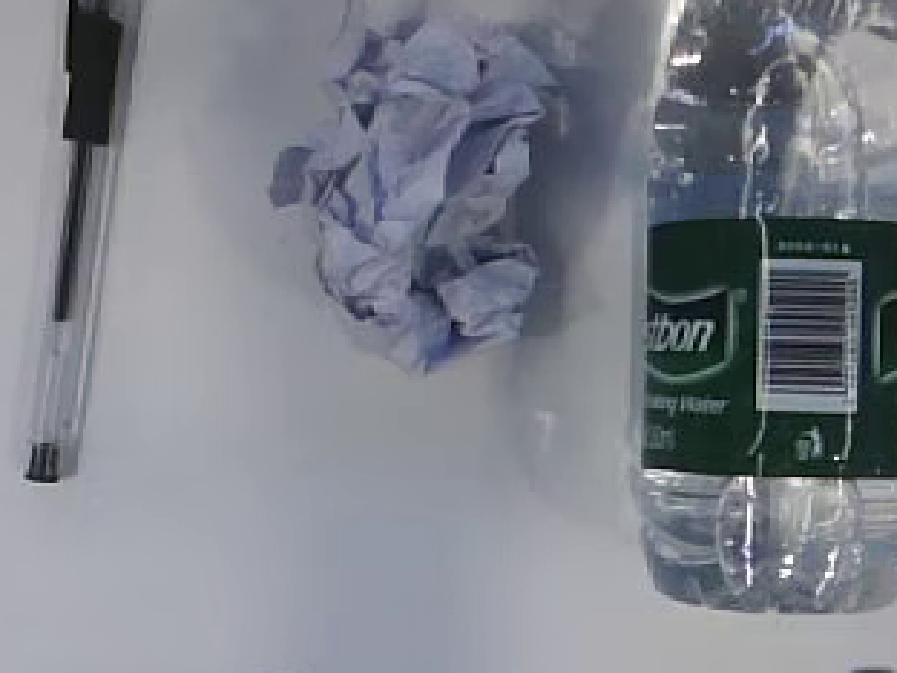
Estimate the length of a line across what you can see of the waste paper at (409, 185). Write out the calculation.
Physical size ≈ 7.5 cm
Endpoints: (386, 359), (434, 8)
Apparent size = √((434 − 386)² + (359 − 8)²) = 354 px
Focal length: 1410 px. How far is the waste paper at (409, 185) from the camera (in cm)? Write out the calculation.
Distance = focal length × physical size / apparent size = 1410 × 7.5 / 354 = 29.9 cm
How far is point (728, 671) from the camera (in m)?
0.35
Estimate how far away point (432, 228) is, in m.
0.30
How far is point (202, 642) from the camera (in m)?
0.35
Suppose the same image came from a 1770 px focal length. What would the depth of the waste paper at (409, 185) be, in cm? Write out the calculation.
Distance = focal length × physical size / apparent size = 1770 × 7.5 / 354 = 37.5 cm
